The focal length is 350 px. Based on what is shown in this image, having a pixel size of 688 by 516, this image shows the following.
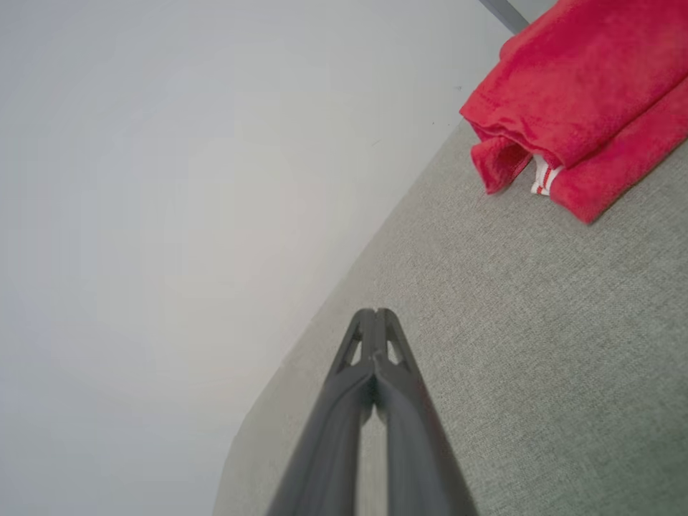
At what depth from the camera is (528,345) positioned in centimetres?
16.6

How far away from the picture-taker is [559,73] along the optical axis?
0.181 metres

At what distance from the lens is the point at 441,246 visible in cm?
27.0

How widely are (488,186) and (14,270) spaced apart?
77.5 centimetres

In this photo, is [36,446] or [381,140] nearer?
[381,140]

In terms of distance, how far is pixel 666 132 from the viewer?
138 mm

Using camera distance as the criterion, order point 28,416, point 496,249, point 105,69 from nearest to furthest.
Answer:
1. point 496,249
2. point 105,69
3. point 28,416

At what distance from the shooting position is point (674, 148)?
138 millimetres

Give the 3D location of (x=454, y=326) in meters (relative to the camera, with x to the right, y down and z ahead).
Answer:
(0.069, 0.043, 0.216)

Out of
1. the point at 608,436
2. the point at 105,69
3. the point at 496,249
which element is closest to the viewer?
the point at 608,436

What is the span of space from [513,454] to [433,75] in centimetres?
55.1

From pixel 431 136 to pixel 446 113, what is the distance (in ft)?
0.145

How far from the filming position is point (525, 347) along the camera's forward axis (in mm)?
167

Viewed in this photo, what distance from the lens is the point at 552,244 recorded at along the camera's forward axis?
0.177m

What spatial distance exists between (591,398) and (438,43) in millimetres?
549

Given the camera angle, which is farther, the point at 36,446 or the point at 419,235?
the point at 36,446

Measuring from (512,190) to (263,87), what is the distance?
43.7 cm

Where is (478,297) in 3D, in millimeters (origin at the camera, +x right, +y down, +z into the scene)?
(81, 25, 209)

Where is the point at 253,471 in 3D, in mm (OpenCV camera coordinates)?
(-113, 265, 443)

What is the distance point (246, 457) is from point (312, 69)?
0.577 metres

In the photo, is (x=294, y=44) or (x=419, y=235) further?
(x=294, y=44)

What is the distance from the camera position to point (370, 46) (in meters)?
0.526

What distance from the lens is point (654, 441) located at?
0.109m
